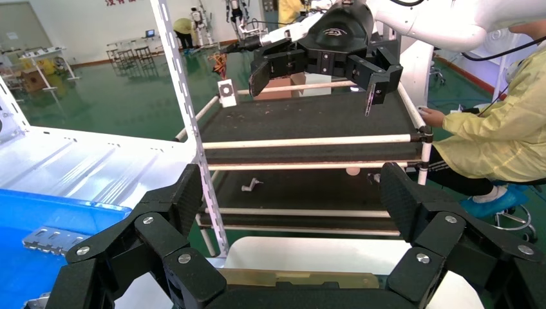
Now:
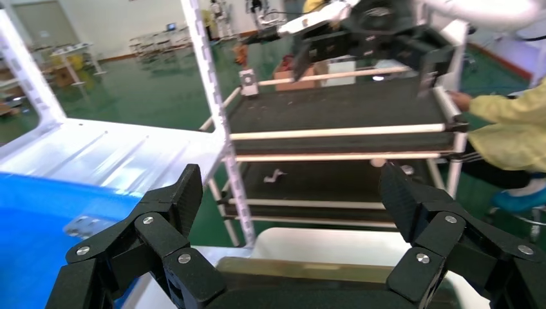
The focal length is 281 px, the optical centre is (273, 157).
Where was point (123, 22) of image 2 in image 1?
[99, 27]
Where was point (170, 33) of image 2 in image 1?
[149, 40]
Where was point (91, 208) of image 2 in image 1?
[52, 220]
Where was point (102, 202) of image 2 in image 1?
[65, 213]
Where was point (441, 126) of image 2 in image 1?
[408, 136]
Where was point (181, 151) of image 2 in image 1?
[152, 160]
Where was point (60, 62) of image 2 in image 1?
[30, 65]
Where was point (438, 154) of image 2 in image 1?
[406, 163]
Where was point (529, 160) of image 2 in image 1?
[490, 169]
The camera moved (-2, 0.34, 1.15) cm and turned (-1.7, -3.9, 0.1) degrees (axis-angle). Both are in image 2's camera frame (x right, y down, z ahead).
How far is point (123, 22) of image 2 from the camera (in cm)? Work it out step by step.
Match in image 1: (99, 27)
Lens distortion: small
Corrected for the turn = (99, 27) rotated by (1.7, 3.9, -0.1) degrees = (122, 22)
Shift in x = 122 − 123 = -1 px, too small to triangulate
Estimated depth ≈ 557.1 cm
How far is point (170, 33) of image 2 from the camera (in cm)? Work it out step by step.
Match in image 1: (149, 40)
Lens distortion: small
Corrected for the turn = (149, 40) rotated by (1.7, 3.9, -0.1) degrees = (170, 34)
Shift in y = 34 − 33 = 1 px, too small to triangulate
Estimated depth ≈ 556.6 cm
